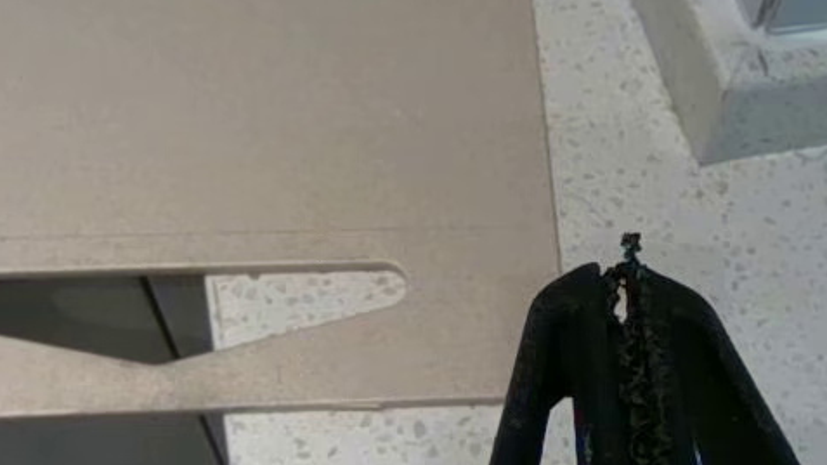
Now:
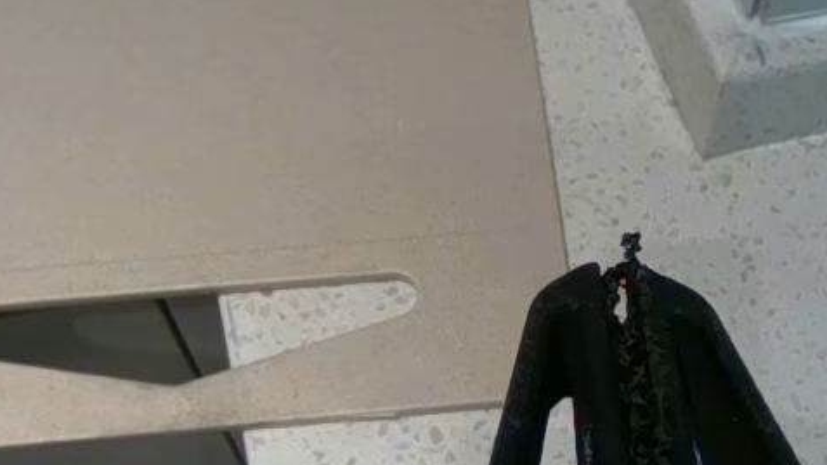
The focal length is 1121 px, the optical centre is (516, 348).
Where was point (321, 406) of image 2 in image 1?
[305, 394]
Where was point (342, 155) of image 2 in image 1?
[337, 141]
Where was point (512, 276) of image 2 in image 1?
[503, 273]
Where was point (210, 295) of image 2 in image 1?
[196, 275]
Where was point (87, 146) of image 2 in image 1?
[77, 117]
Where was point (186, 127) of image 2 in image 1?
[179, 103]
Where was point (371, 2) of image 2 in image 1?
out of view
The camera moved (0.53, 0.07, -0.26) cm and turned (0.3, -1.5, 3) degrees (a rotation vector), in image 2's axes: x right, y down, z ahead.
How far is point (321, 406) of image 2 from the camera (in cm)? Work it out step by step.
Same point in image 1: (305, 394)
Lens distortion: small
With the camera's turn undone = (305, 394) rotated by (-0.3, 1.5, -3) degrees = (338, 410)
Disparity in x = 338 - 321 = 17 px
Pixels from centre = 338 - 516 = -178 px
Depth = (focal length × move right - pixels from centre × move ahead) / disparity = (1121 × 0.53 - (-178) × (-0.26)) / 17 = (594.13 - 46.28) / 17 = 547.85 / 17 = 32.2 cm
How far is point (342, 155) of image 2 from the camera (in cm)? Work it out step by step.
Same point in image 1: (337, 141)
Lens distortion: small
With the camera's turn undone = (337, 141) rotated by (-0.3, 1.5, -3) degrees = (357, 157)
Disparity in x = 357 - 342 = 15 px
Pixels from centre = 357 - 516 = -159 px
Depth = (focal length × move right - pixels from centre × move ahead) / disparity = (1121 × 0.53 - (-159) × (-0.26)) / 15 = (594.13 - 41.34) / 15 = 552.79 / 15 = 36.9 cm
